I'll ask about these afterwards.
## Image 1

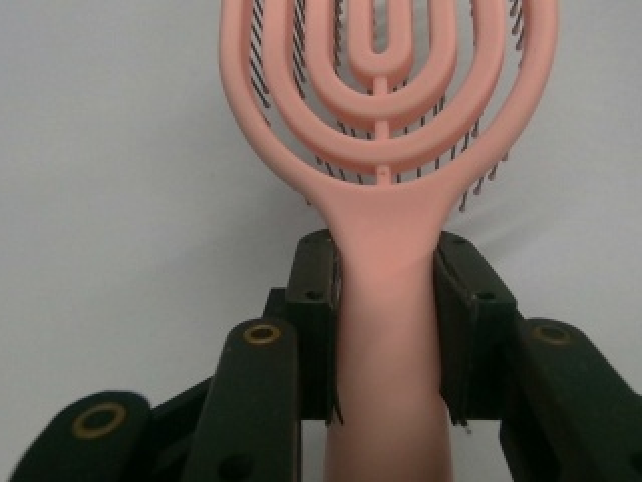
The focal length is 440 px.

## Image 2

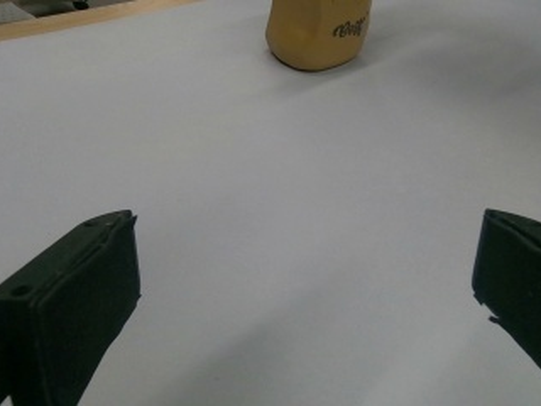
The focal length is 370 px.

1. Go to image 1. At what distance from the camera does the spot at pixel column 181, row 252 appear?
145 mm
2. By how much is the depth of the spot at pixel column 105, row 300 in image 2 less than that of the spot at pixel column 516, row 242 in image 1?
65 mm
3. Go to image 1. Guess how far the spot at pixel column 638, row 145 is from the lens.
147 mm
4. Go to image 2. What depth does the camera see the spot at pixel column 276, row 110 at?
258 mm
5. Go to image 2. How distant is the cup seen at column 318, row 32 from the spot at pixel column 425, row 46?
136 mm
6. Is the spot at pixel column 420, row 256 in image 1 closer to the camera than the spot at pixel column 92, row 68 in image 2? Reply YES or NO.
YES
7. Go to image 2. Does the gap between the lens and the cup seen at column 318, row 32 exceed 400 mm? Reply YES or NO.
NO
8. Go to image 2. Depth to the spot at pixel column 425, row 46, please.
350 mm
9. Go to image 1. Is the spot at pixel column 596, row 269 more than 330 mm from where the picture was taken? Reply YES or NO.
NO
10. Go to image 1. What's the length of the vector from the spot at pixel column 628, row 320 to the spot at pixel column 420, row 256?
89 mm
